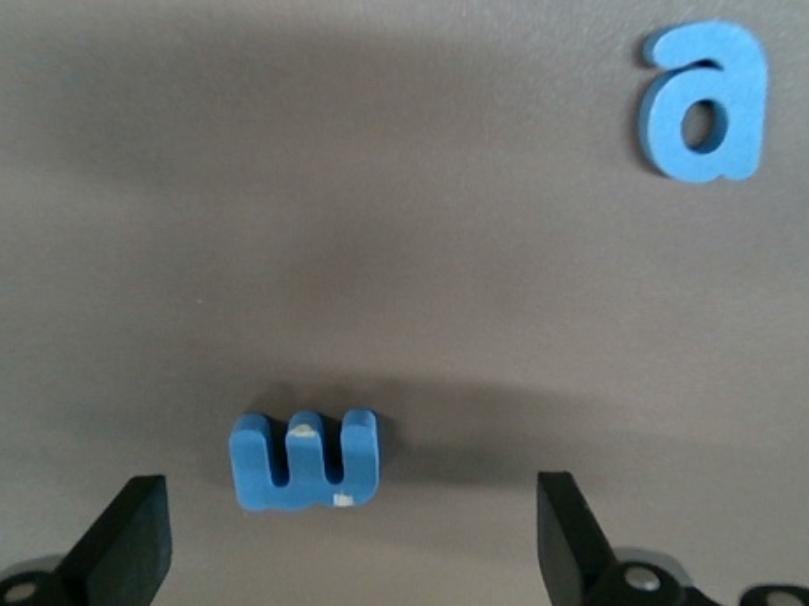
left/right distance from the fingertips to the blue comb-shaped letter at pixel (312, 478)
1.0 centimetres to the left
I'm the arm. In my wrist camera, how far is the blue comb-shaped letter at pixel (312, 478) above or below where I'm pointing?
0.1 centimetres up
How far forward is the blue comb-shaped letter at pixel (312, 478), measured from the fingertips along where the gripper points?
0.5 centimetres
